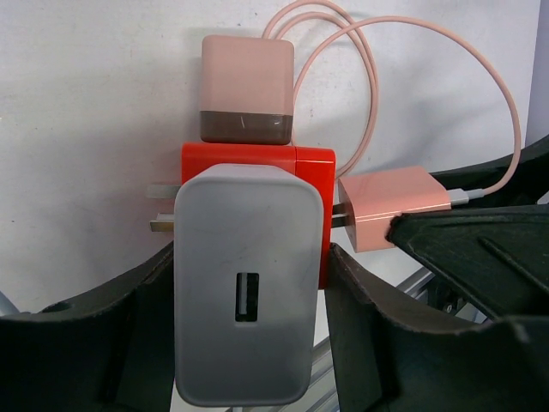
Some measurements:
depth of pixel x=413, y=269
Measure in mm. 355
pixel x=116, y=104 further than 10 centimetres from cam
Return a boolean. True
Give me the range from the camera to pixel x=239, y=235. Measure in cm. 8.3
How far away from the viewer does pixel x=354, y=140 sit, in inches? 10.1
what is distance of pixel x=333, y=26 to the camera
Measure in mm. 224
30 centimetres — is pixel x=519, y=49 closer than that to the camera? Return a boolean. False
